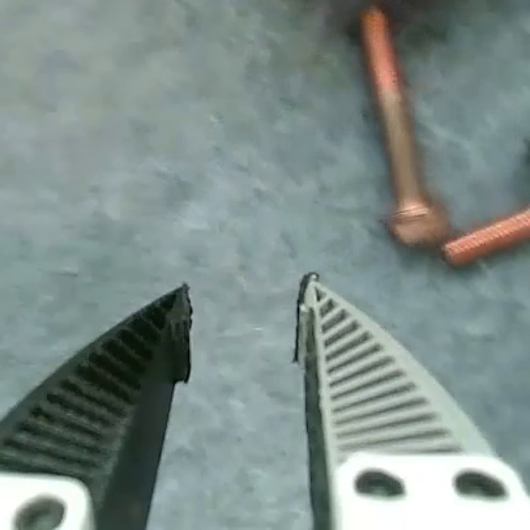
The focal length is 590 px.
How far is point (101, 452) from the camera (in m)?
0.085
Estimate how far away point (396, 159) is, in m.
0.182
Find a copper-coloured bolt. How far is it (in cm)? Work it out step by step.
Location: (417, 222)
Edge pixels: (361, 37), (423, 242)
Size in pixels = sqrt((423 - 361)^2 + (242 - 37)^2) = 214 px
Physical size: about 6.8 cm
Distance = focal length * physical size / size in pixels = 590 * 6.8 / 214 = 18.7 cm
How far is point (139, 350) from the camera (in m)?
0.110
